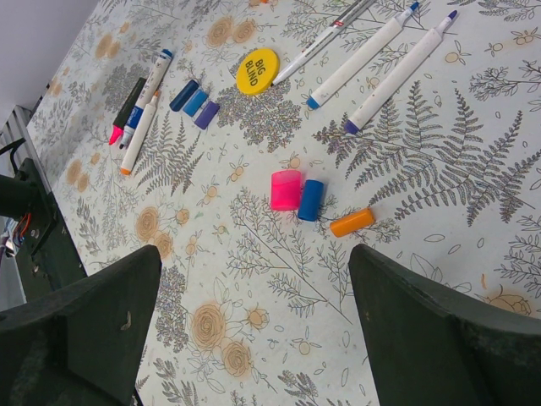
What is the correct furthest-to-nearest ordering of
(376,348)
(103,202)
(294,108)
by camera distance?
1. (103,202)
2. (294,108)
3. (376,348)

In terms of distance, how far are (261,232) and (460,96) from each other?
7.13 inches

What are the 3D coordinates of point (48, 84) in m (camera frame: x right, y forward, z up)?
(-0.461, 0.737, 0.247)

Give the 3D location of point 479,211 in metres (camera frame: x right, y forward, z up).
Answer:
(0.130, 0.231, -0.005)

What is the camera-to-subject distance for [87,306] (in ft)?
0.277

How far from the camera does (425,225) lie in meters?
0.246

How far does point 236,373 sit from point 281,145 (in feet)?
0.649

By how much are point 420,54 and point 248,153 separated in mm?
166

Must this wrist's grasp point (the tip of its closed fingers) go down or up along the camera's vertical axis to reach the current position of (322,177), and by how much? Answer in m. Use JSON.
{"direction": "up", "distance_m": 0.041}

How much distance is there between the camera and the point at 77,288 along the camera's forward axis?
95 millimetres

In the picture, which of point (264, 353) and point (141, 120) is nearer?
point (264, 353)

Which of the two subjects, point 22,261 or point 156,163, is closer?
point 156,163

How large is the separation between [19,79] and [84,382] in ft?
2.849

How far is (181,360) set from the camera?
0.330m

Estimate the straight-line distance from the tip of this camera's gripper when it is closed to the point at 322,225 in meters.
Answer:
0.147

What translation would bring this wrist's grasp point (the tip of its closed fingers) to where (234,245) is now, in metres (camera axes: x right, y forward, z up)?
(-0.026, 0.182, -0.019)

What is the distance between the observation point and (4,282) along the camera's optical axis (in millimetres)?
570

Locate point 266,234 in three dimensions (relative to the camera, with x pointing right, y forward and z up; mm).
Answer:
(-4, 315, -27)

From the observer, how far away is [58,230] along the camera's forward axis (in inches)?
20.35

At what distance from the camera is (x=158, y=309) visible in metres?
0.364

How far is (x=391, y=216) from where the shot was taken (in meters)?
0.260

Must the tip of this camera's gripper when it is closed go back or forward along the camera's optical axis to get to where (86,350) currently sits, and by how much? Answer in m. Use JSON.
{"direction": "back", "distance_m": 0.066}

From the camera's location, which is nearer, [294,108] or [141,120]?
[294,108]

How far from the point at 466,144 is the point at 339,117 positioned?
0.326 feet

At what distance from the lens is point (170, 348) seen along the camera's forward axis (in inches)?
13.45

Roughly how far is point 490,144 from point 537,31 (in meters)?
0.079

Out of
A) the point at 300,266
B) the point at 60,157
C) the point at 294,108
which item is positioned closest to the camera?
the point at 300,266
